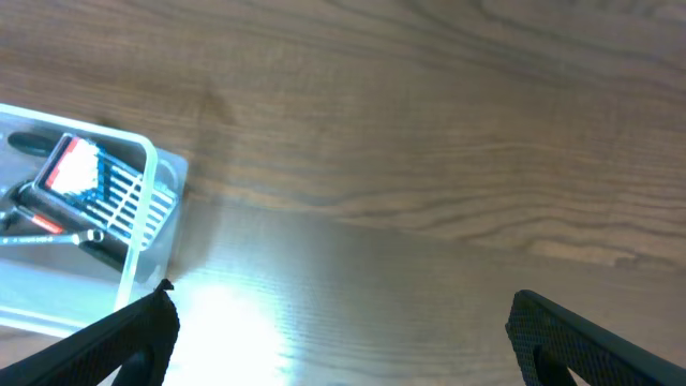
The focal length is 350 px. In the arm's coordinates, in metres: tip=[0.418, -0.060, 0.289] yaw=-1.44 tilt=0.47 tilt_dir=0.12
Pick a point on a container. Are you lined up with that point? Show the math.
Container: pixel (68, 282)
Spot straight below the gripper: (339, 234)
Error right in the image ≈ -0.312 m
Error up in the image ≈ -0.059 m
Image right, in the arm's axes = (cos(yaw), sin(yaw)) = (cos(-1.44), sin(-1.44)) = (0.130, -0.991)
Image up, in the arm's axes = (-sin(yaw), cos(yaw)) = (0.991, 0.130)
Move = error right × image right + error up × image up = -0.312 × (0.130, -0.991) + (-0.059) × (0.991, 0.130) = (-0.099, 0.302) m
New position = tip + move = (0.418, -0.060) + (-0.099, 0.302) = (0.319, 0.242) m
Distance to move = √((-0.099)² + 0.302²) = 0.318 m
Lined up (within 0.02 m)? 0.318 ≥ 0.02, so no
